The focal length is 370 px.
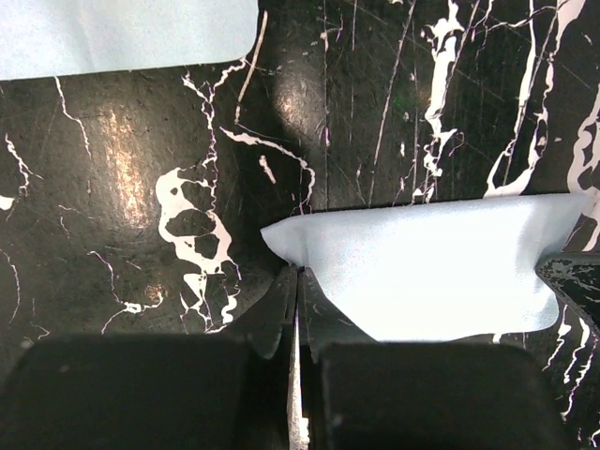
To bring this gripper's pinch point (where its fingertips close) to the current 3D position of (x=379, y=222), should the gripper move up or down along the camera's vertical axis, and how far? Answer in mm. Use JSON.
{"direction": "up", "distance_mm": 22}

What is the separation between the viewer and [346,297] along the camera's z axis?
160 mm

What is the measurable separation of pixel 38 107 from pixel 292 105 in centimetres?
8.2

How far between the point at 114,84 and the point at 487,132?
136mm

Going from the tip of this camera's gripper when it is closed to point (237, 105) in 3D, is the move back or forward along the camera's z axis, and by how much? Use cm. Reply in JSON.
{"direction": "back", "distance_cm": 2.5}

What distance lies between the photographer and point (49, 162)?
12.1 centimetres

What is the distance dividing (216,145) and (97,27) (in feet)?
0.160

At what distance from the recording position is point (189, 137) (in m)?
0.126

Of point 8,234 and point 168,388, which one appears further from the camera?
point 8,234

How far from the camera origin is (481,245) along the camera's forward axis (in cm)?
15.9

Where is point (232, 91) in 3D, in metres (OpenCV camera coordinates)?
(-0.023, -0.046, 0.123)

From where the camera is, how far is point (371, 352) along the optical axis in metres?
0.033

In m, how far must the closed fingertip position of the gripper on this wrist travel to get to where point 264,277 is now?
0.013

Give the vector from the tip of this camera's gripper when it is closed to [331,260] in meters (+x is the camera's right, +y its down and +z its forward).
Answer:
(0.014, -0.006, 0.003)

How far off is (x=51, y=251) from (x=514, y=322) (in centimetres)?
20.7

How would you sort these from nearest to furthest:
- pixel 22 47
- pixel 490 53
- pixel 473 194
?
pixel 22 47, pixel 490 53, pixel 473 194

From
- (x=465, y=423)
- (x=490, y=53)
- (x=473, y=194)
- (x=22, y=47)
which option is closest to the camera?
(x=465, y=423)

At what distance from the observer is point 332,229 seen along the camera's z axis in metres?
0.146

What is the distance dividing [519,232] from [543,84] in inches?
2.40

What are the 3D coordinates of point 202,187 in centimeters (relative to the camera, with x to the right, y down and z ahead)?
(-3.6, -1.5, 13.3)

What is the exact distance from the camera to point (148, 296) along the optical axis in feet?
0.477

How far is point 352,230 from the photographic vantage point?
148 millimetres

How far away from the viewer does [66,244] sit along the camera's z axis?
0.435ft

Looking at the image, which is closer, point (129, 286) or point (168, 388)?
point (168, 388)

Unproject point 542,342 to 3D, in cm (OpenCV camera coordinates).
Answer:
(12.8, 6.1, 19.2)

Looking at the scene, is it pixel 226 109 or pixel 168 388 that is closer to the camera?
pixel 168 388
